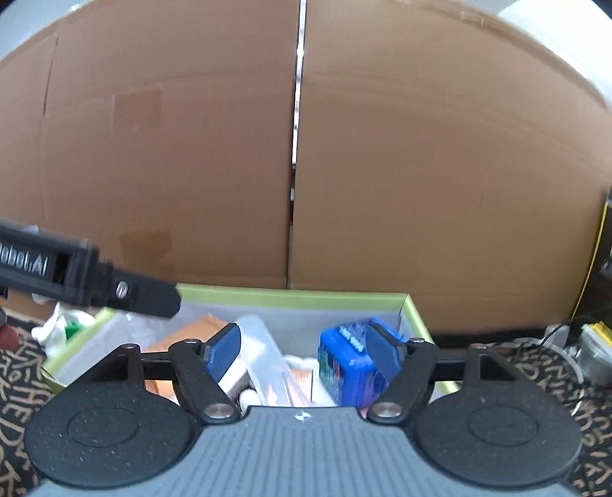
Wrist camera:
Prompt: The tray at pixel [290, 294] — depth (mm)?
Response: 262

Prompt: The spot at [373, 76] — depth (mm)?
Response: 234

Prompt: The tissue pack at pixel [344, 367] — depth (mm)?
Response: 181

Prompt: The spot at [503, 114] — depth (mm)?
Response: 239

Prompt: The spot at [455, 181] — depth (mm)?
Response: 265

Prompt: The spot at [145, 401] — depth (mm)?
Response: 53

